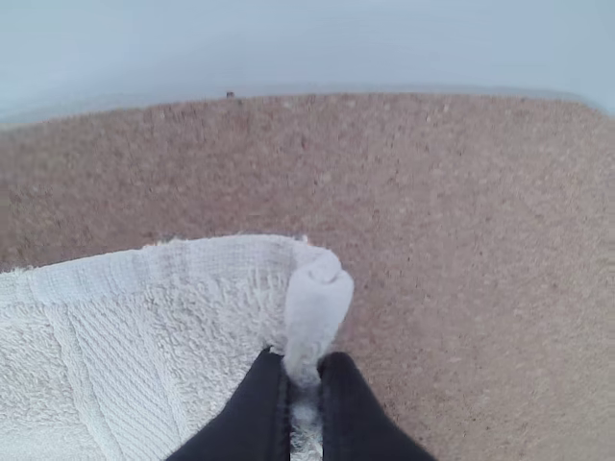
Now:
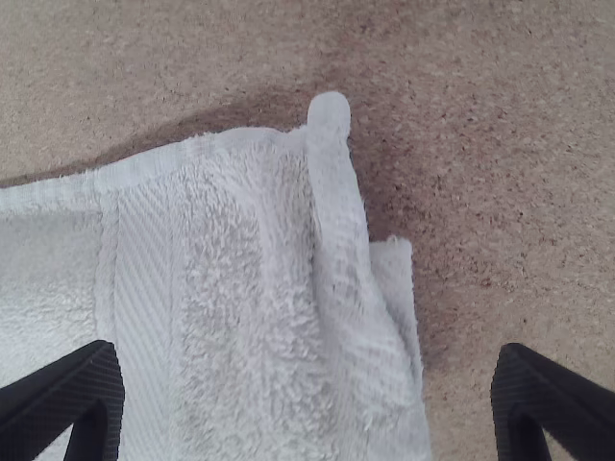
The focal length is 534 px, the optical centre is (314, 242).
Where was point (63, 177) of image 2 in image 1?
out of view
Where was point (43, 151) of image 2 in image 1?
out of view
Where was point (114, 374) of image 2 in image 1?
on the gripper
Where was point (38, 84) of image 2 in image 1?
out of view
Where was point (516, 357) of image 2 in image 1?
on the gripper
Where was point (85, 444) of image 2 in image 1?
on the gripper
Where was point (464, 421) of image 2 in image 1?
out of view
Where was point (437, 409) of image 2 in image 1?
out of view
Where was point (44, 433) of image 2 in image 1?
on the gripper
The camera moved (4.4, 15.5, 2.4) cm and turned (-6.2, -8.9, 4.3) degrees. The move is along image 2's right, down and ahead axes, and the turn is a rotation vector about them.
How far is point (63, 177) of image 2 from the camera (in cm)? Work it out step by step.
Same point in image 1: out of view, so can't triangulate
Depth ≈ 15.2 cm
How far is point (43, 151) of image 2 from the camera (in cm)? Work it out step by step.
Same point in image 1: out of view, so can't triangulate
Depth ≈ 15.2 cm
